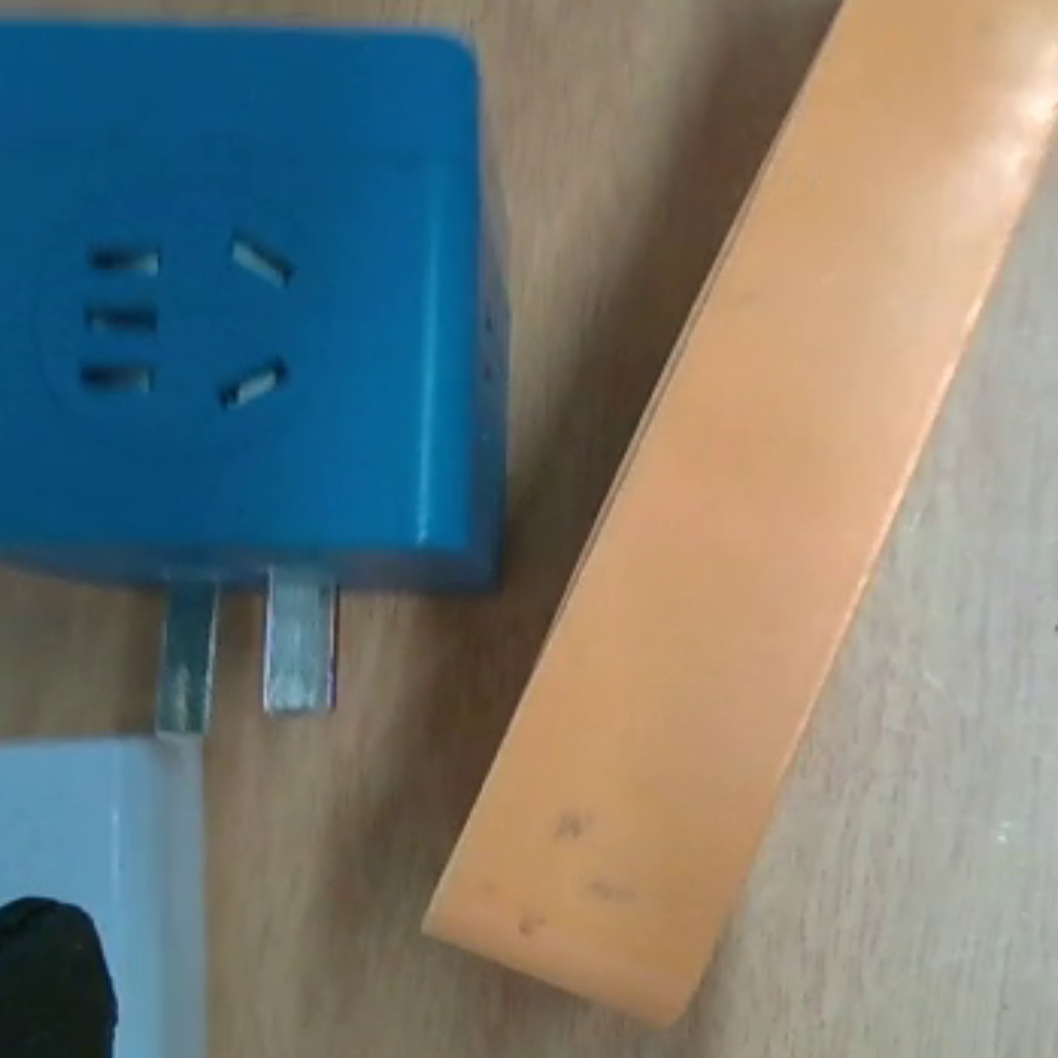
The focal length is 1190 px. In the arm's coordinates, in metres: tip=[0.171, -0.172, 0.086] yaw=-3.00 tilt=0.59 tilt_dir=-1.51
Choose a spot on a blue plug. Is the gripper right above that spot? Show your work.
Blue plug: pixel (216, 356)
Spot straight below the gripper: (647, 902)
Error right in the image ≈ -0.045 m
Error up in the image ≈ 0.057 m
Image right, in the arm's axes = (cos(yaw), sin(yaw)) = (cos(-3.00), sin(-3.00)) = (-0.990, -0.141)
Image up, in the arm's axes = (-sin(yaw), cos(yaw)) = (0.141, -0.990)
Move = error right × image right + error up × image up = -0.045 × (-0.990, -0.141) + 0.057 × (0.141, -0.990) = (0.053, -0.050) m
New position = tip + move = (0.171, -0.172) + (0.053, -0.050) = (0.224, -0.222) m
Distance to move = √(0.053² + (-0.050)²) = 0.073 m
Lined up (within 0.02 m)? 0.073 ≥ 0.02, so no
